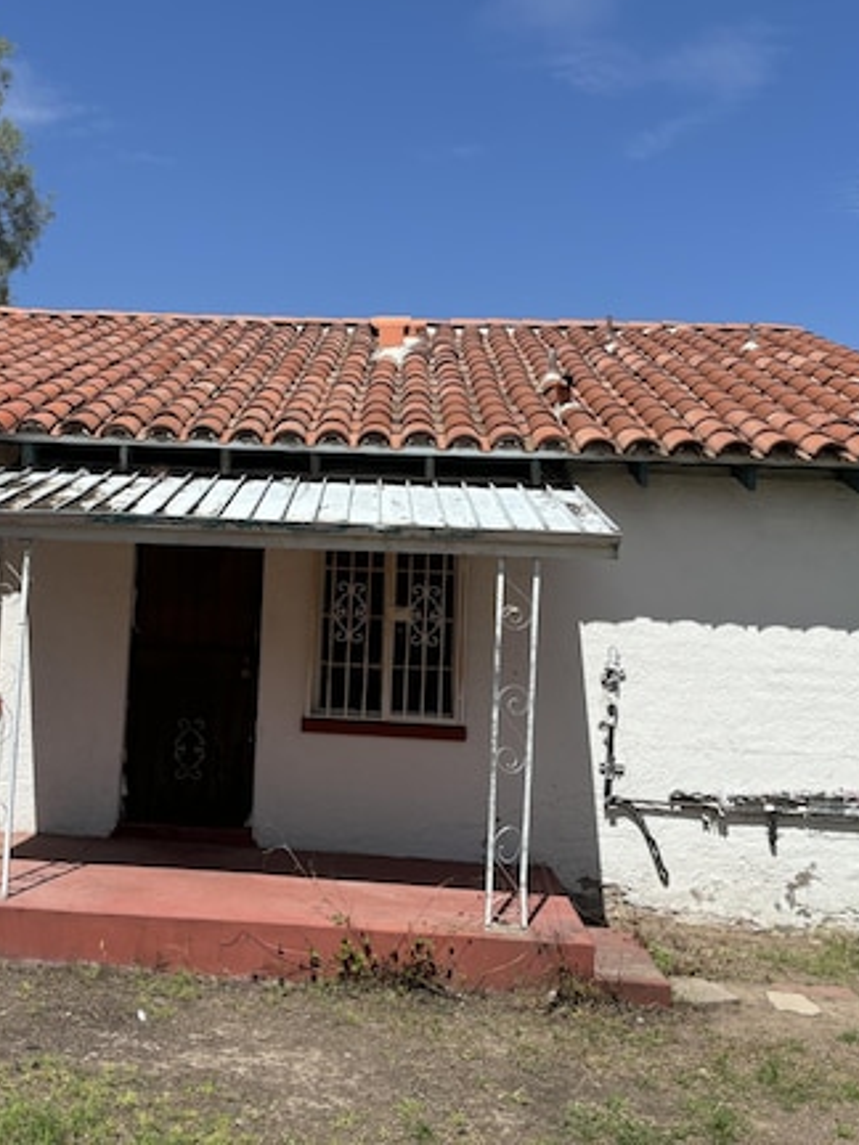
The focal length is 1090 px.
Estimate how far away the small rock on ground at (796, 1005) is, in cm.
611.1
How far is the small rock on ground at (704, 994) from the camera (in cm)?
614.3
